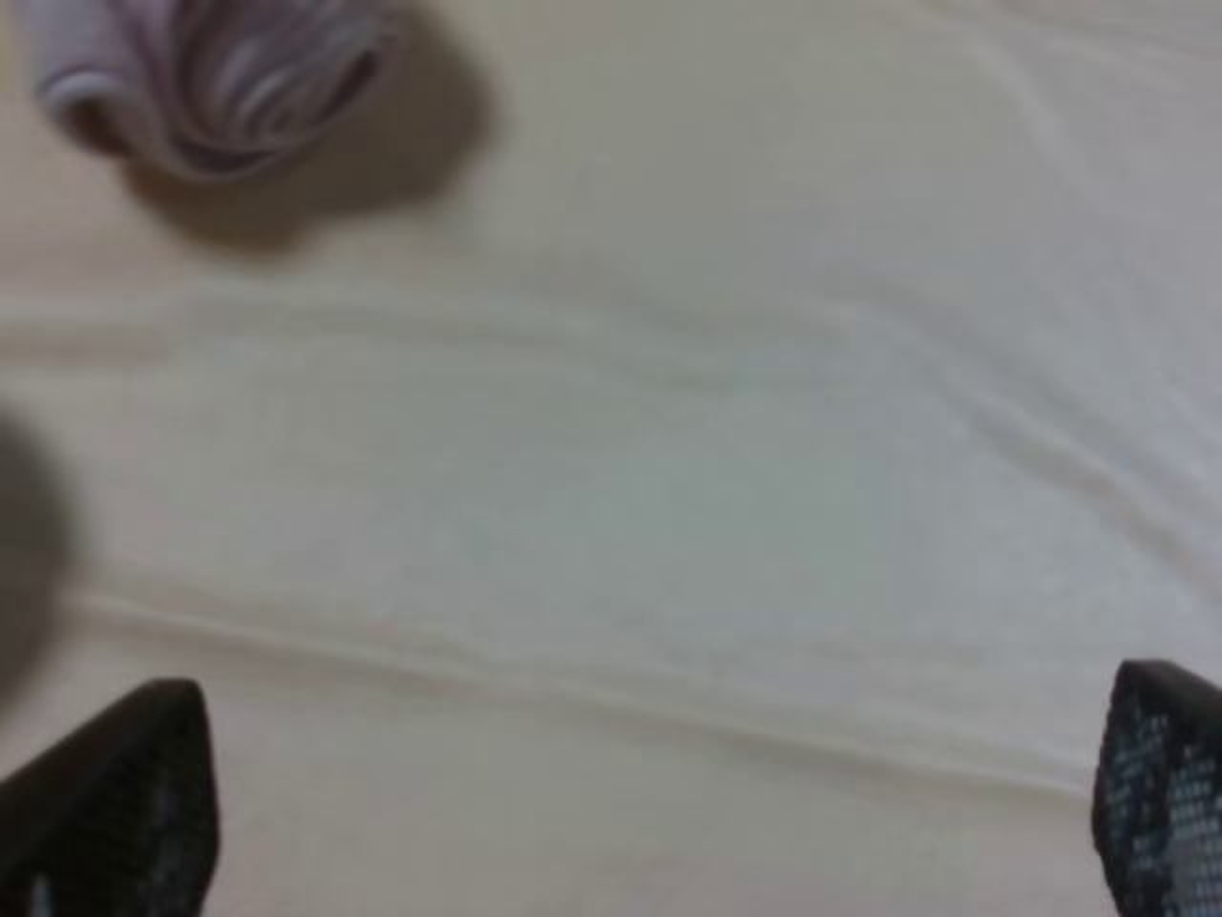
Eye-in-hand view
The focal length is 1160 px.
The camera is 33.6 cm above the tabletop.
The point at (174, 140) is 3.7 cm above the tabletop.
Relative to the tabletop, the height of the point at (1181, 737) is 24.0 cm.
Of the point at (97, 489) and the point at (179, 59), the point at (97, 489) is lower.
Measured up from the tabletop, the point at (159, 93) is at 5.6 cm.
